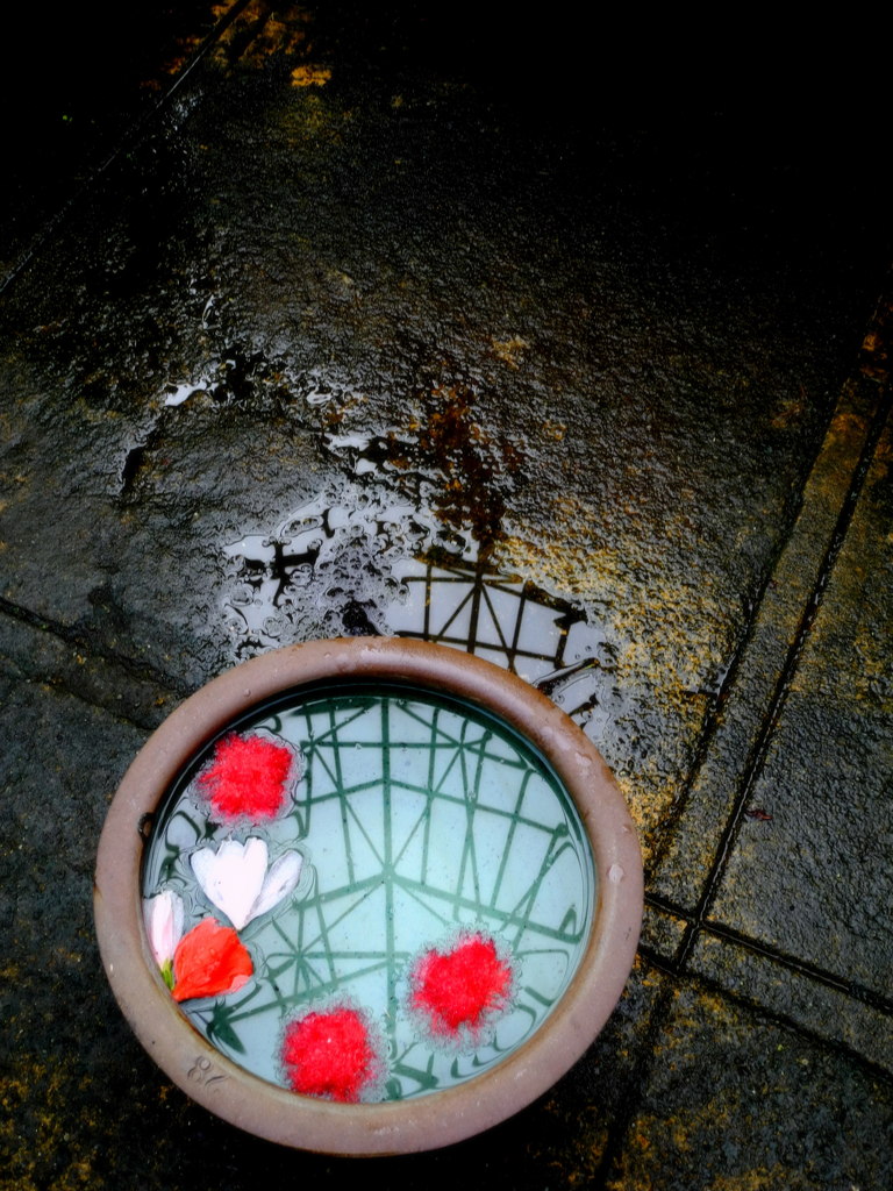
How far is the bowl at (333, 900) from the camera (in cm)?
96.7
